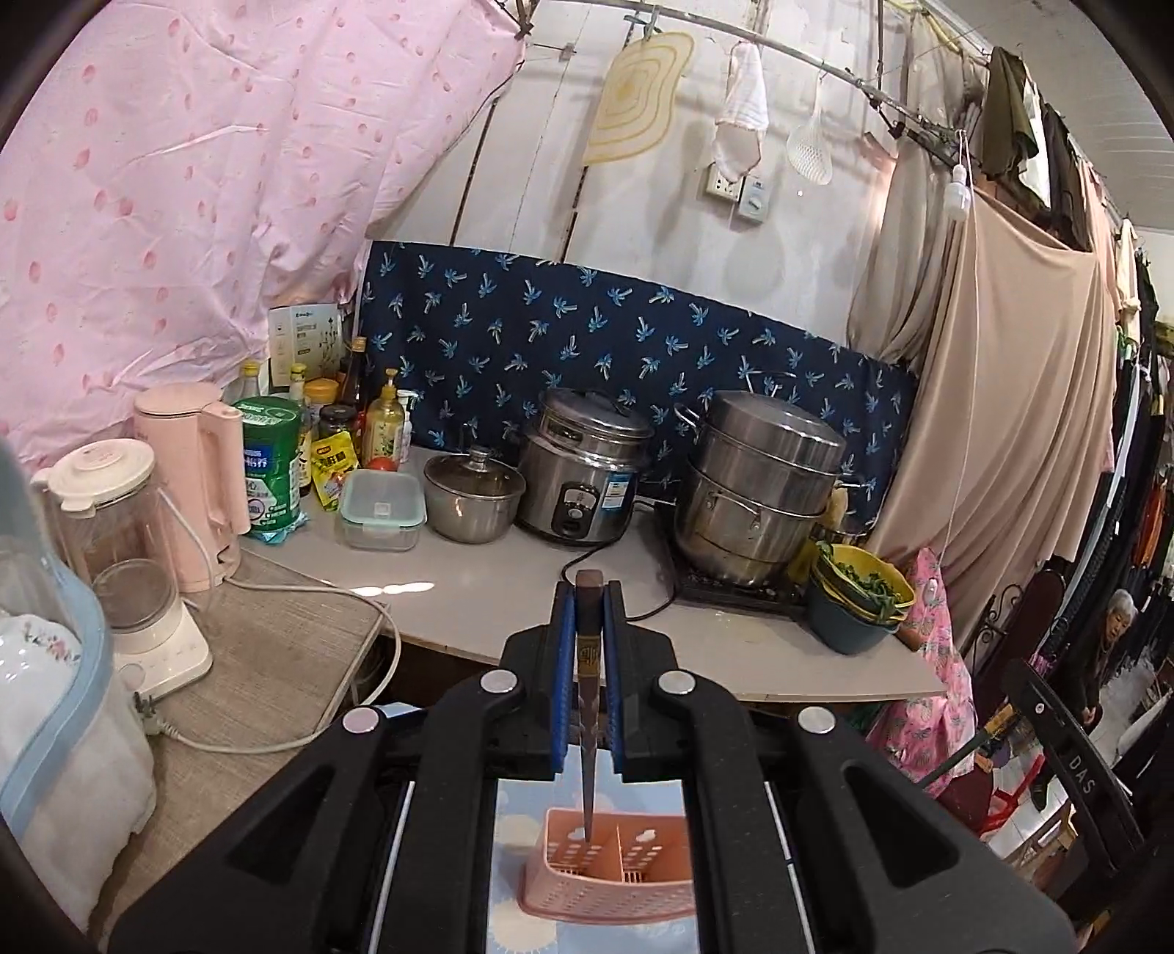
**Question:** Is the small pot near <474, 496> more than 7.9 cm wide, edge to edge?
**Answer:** Yes.

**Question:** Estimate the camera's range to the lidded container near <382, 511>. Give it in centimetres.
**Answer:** That's 67.2 cm.

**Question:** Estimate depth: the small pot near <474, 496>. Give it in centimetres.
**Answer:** The camera is 74.2 cm from the small pot near <474, 496>.

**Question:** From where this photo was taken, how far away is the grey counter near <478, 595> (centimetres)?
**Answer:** It's roughly 65.6 cm from the lens.

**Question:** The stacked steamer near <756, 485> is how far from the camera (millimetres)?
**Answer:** 719 mm or so.

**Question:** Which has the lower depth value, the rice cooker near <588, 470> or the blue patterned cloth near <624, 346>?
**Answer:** Going with the rice cooker.

